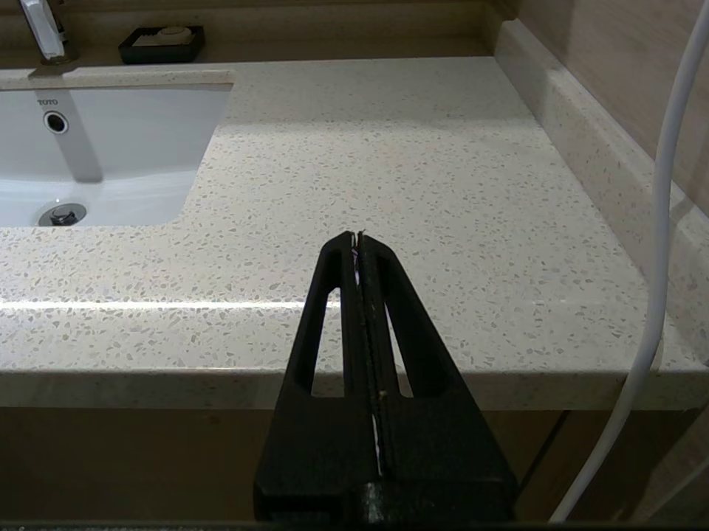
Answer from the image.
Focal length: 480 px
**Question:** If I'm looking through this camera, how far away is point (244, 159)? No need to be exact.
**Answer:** I'd estimate 39 centimeters.

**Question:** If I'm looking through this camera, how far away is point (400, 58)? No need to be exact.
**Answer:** I'd estimate 55 centimeters.

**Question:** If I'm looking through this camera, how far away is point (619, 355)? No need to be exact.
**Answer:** I'd estimate 24 centimeters.

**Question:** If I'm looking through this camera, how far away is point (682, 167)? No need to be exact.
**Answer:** I'd estimate 28 centimeters.

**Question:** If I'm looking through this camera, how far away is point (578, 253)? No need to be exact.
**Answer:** I'd estimate 29 centimeters.

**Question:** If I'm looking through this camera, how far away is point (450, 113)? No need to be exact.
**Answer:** I'd estimate 44 centimeters.

